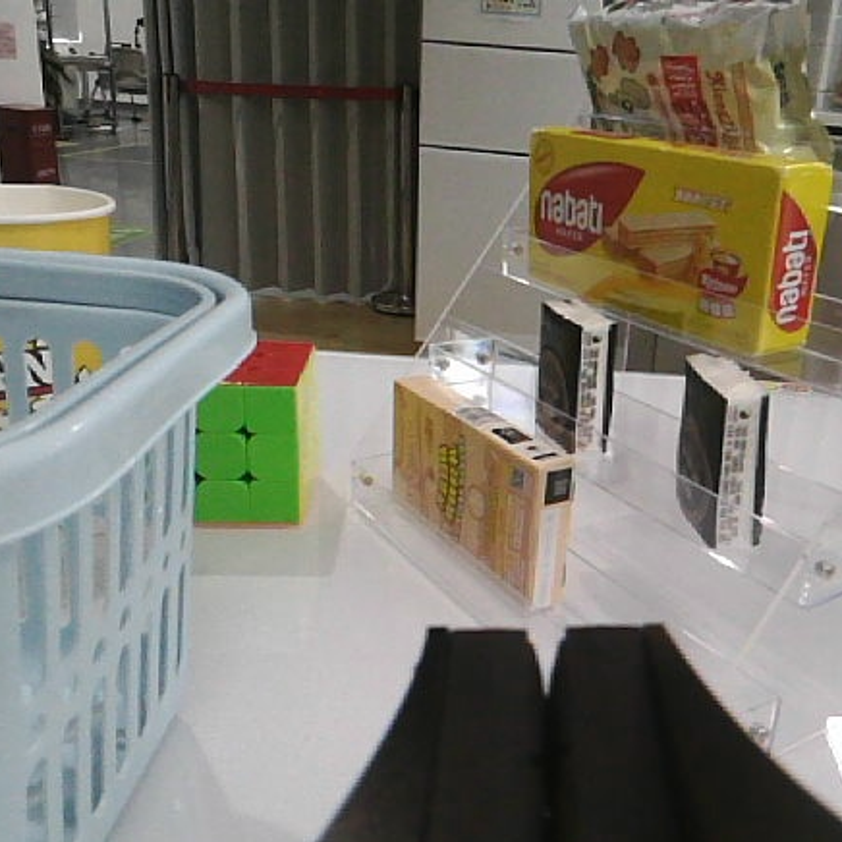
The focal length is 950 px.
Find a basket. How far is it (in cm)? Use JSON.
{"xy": [72, 308], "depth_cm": 37.7}
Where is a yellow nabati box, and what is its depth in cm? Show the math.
Pixel: (680, 213)
Edges: (662, 324), (684, 145)
Size in the image = √((684 − 662)² + (324 − 145)²) = 180 px
True size ≈ 9.1 cm
Distance = focal length × true size / size in the image = 950 × 9.1 / 180 = 48.0 cm
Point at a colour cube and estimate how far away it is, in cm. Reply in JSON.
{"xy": [255, 433], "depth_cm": 55.3}
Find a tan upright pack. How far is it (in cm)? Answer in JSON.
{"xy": [487, 485], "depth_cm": 51.0}
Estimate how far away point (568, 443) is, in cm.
51.3
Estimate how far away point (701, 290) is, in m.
0.483
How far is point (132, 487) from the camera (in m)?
0.297
